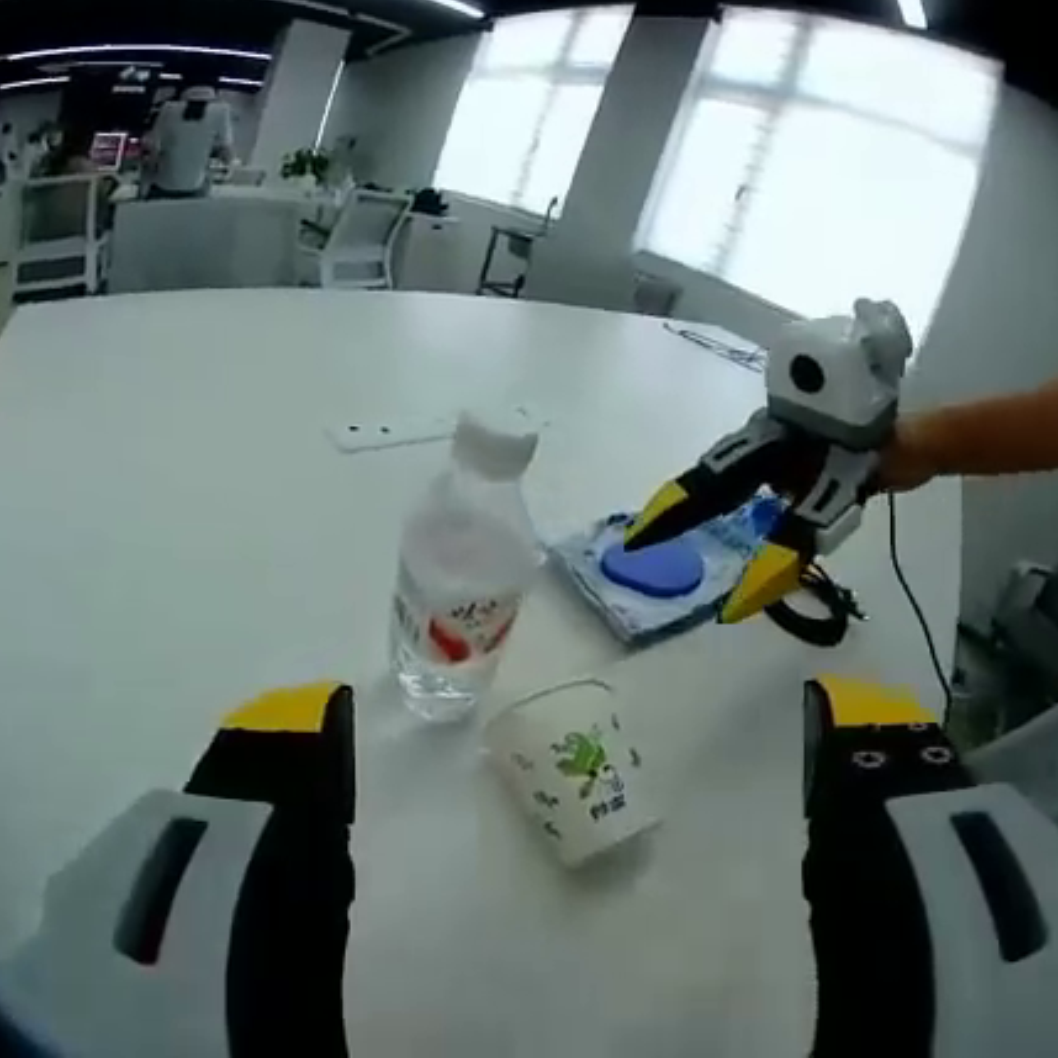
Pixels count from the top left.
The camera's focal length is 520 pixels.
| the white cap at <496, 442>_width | 3.2 cm |
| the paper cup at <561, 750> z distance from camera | 20.8 cm |
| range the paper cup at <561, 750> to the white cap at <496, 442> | 14.0 cm |
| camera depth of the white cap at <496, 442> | 19.3 cm |
